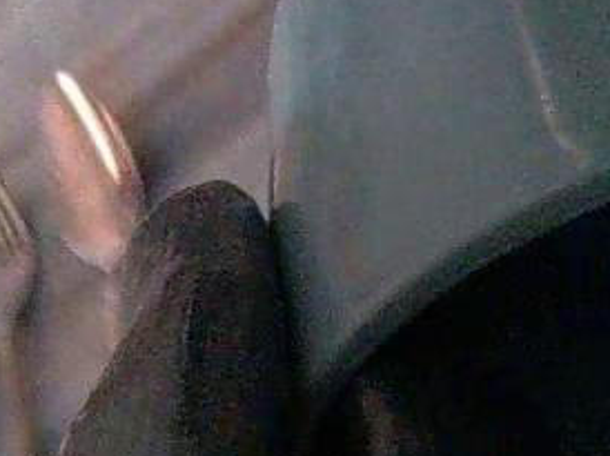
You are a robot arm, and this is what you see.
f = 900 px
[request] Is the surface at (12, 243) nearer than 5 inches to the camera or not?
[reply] no
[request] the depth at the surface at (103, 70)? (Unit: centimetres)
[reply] 31.5 centimetres
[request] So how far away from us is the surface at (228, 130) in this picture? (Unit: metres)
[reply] 0.262 metres
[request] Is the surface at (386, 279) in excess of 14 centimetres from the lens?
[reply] no
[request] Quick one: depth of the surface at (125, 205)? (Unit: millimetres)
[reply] 264 millimetres
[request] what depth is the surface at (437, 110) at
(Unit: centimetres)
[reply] 6.4 centimetres
